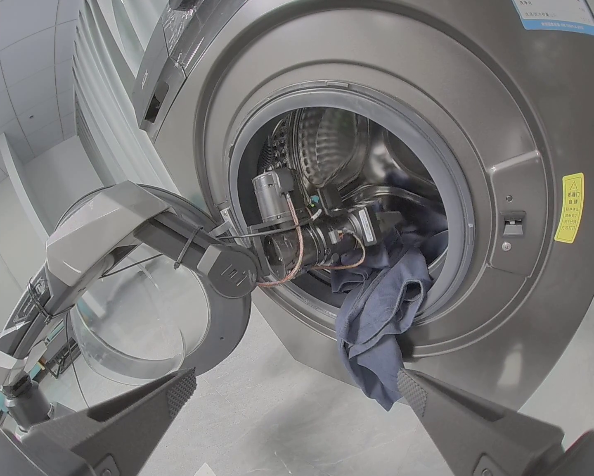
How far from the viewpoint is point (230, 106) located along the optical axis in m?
0.232

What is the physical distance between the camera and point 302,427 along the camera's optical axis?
1.397ft

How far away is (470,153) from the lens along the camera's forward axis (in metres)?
0.129

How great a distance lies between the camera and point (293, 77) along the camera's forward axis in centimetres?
17.4

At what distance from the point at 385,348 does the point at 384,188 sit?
342 millimetres

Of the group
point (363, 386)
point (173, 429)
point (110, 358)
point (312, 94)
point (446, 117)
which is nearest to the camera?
point (446, 117)

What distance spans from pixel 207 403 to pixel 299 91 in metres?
0.884

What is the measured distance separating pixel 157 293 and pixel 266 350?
51.9cm

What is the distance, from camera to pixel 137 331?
361 millimetres

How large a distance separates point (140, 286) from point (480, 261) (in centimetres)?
49.9

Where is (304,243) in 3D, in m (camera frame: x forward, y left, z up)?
(0.228, -0.009, -0.006)

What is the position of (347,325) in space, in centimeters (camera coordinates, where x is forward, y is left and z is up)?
(27.2, -7.0, -11.8)

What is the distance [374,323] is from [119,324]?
489mm

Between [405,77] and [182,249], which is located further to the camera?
[182,249]

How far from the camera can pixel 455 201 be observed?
14.8 cm

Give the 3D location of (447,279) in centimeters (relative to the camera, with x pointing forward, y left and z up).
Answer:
(18.6, -15.1, -3.8)

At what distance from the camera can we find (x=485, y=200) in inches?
5.38

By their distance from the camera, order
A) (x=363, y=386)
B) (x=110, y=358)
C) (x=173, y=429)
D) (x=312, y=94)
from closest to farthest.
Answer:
(x=312, y=94)
(x=363, y=386)
(x=110, y=358)
(x=173, y=429)

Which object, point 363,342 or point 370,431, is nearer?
point 363,342

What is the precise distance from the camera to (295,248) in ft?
0.745

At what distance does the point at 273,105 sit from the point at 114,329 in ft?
1.664

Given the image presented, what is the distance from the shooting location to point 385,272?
11.06 inches

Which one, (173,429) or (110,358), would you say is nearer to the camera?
(110,358)
